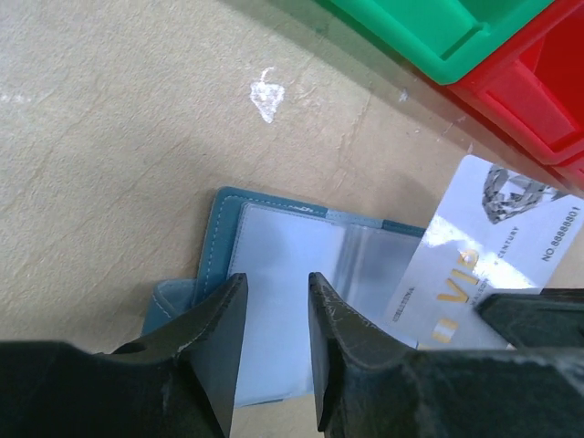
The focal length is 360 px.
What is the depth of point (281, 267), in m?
0.170
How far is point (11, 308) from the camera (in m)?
0.124
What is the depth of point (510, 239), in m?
0.146
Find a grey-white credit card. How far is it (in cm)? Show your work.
Pixel: (502, 230)
Endpoints: (424, 233), (537, 292)
Apparent size = sqrt((537 - 424)^2 + (292 - 233)^2) = 127 px
Actual size ≈ 5.3 cm
Distance = focal length * actual size / apparent size = 360 * 5.3 / 127 = 15.0 cm
